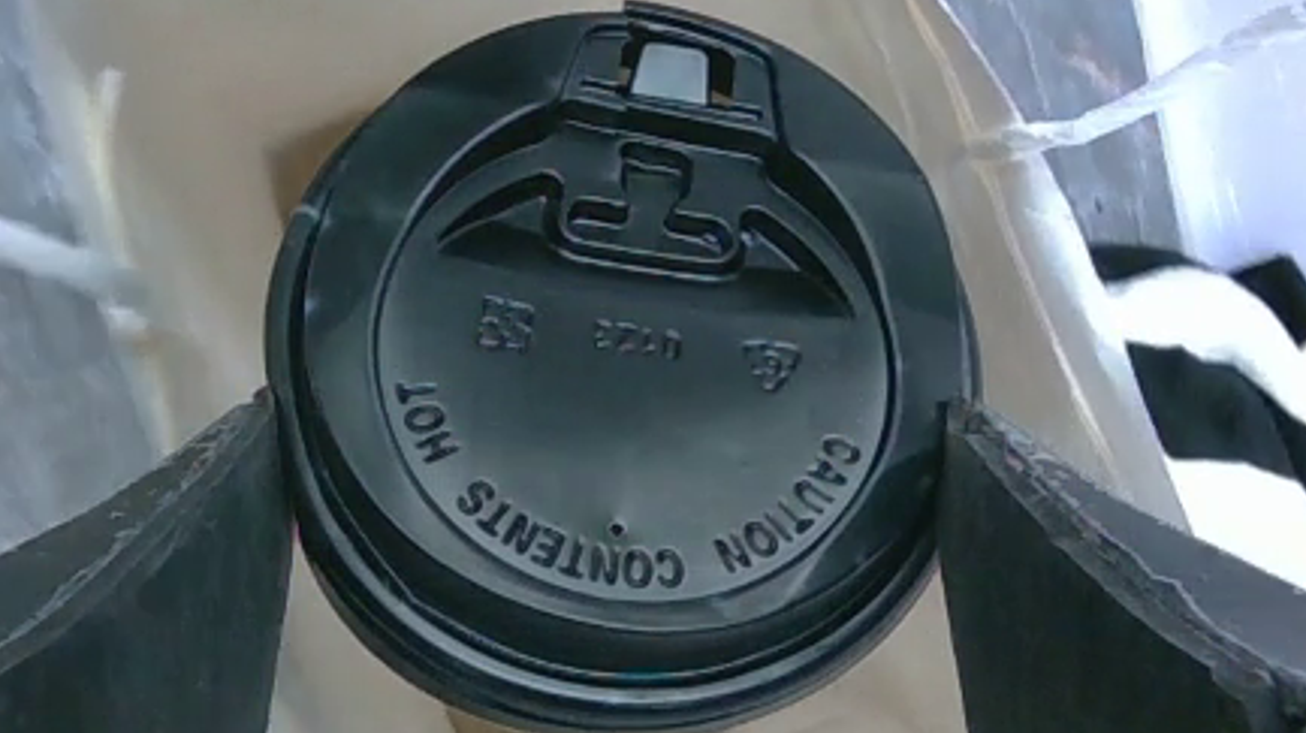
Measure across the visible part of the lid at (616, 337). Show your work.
Real size ≈ 8.3 cm
Endpoints: (556, 20), (691, 728)
Apparent size = √((691 − 556)² + (728 − 20)²) = 721 px
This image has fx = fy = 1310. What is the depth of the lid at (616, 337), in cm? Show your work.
Distance from the camera = focal length × real size ÷ apparent size = 1310 × 8.3 ÷ 721 = 15.1 cm
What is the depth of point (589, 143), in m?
0.156
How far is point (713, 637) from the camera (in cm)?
13.3
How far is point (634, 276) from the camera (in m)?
0.150
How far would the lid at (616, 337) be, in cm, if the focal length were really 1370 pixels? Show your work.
Distance from the camera = focal length × real size ÷ apparent size = 1370 × 8.3 ÷ 721 = 15.8 cm
